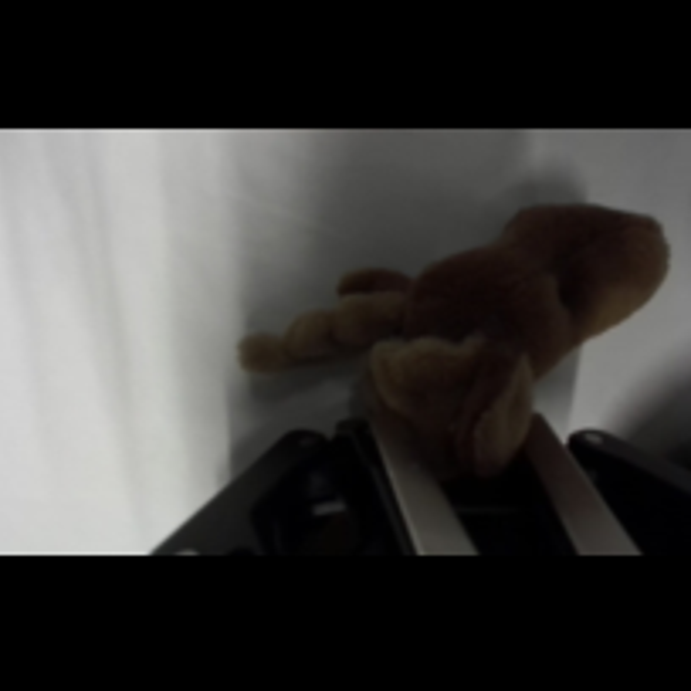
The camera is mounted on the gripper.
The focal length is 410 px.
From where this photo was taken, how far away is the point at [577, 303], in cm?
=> 10.9 centimetres.
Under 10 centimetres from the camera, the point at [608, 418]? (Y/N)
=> N.
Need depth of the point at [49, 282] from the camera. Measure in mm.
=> 155 millimetres.
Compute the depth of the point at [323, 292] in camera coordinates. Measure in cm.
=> 15.8 centimetres.
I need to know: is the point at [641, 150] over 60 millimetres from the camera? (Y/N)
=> Y.
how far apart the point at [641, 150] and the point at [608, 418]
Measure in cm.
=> 10.3 centimetres.
